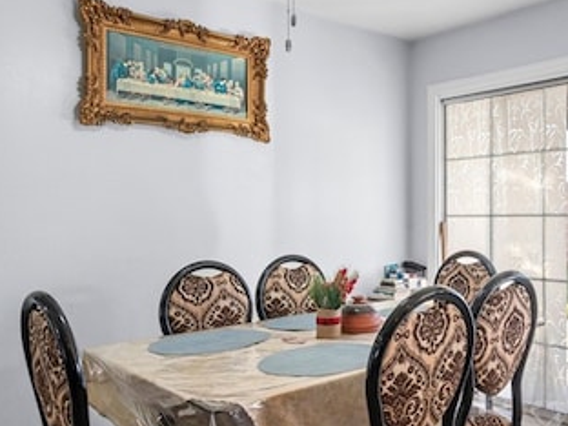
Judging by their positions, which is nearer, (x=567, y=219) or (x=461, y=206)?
(x=567, y=219)

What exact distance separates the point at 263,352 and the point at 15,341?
1263 mm

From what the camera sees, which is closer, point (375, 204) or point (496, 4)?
point (496, 4)

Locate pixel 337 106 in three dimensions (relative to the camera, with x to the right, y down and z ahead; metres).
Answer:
(0.36, -0.69, 3.71)

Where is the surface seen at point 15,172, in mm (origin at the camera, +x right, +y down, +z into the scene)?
(-1105, -172, 2709)

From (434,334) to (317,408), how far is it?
394mm

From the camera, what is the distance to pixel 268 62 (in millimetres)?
3411

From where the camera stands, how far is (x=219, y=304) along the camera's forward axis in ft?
8.65

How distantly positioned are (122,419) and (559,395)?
246 centimetres

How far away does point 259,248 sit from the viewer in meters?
3.37

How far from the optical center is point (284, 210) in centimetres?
347

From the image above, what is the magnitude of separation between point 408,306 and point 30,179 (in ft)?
6.33

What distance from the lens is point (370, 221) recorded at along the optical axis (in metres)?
3.86

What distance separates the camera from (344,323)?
2.19 meters

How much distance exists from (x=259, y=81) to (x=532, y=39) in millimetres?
1631

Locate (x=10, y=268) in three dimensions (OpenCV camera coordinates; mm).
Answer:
(-1120, 236, 2689)

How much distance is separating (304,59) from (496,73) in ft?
3.93

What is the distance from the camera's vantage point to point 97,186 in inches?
114

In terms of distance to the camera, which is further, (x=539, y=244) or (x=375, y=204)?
(x=375, y=204)

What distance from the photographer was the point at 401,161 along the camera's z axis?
4.05 m

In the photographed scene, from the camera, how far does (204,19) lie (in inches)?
126
